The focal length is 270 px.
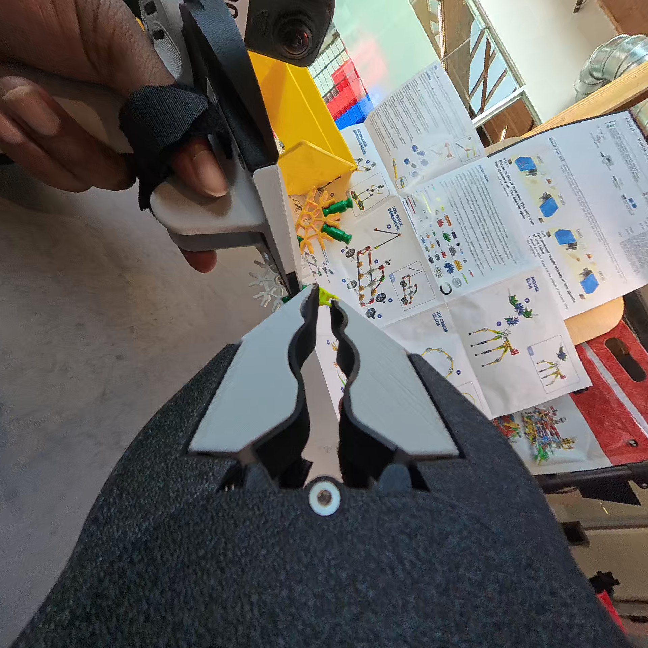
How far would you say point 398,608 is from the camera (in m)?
0.04

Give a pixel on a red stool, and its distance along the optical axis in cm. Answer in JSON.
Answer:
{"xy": [617, 392], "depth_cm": 38.3}

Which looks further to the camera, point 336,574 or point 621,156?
point 621,156

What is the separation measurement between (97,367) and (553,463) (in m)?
0.57

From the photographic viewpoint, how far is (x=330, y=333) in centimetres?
36.1

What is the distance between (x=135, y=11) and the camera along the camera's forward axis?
129 mm

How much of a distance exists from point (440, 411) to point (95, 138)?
0.571 ft

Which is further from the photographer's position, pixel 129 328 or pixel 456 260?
pixel 456 260

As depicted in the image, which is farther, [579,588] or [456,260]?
[456,260]

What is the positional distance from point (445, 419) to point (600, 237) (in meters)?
0.55

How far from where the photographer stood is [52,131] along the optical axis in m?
0.11

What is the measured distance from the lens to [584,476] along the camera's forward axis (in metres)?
0.49

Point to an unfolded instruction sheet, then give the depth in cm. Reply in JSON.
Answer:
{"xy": [490, 252], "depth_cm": 41.0}

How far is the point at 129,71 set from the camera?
0.10m

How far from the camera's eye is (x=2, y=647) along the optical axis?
0.08 meters

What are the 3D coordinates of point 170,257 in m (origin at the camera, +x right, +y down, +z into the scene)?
(-0.110, -0.048, 0.195)

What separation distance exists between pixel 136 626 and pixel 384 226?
1.565 ft

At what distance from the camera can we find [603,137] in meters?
0.46

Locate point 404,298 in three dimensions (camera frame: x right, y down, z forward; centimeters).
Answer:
(12.9, -4.1, 43.8)
